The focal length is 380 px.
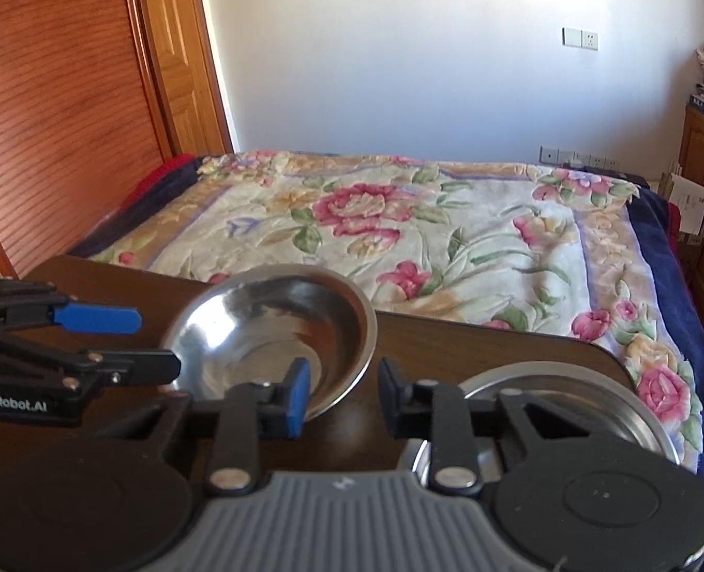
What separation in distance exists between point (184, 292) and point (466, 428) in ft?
0.970

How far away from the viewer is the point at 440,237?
0.822 m

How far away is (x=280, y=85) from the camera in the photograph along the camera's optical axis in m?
1.854

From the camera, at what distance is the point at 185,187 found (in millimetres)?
1116

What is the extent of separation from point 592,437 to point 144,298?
0.345 metres

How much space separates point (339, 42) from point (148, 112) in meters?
1.053

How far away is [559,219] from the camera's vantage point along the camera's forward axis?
0.811m

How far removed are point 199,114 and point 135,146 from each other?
3.224 ft

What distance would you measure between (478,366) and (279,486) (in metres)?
0.185

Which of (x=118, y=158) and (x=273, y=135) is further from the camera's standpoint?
(x=273, y=135)

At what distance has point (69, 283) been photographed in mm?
352

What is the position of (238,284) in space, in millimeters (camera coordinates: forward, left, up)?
(188, 58, 0)

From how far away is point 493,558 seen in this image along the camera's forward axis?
0.041 metres

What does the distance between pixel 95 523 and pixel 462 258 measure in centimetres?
76.8

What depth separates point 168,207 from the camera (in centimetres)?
101.6

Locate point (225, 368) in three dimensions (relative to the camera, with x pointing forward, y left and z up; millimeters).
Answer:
(181, 64, -42)

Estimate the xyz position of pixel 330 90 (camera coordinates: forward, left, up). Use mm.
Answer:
(1790, 111, 1014)

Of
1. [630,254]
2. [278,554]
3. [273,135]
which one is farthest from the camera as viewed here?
[273,135]

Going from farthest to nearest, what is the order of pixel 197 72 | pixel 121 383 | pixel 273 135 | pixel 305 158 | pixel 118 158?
pixel 273 135
pixel 197 72
pixel 305 158
pixel 118 158
pixel 121 383

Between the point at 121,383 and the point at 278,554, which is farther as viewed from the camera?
the point at 121,383

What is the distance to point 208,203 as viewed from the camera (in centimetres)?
102.7

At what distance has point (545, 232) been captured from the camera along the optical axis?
2.556ft

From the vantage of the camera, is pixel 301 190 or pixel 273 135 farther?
pixel 273 135
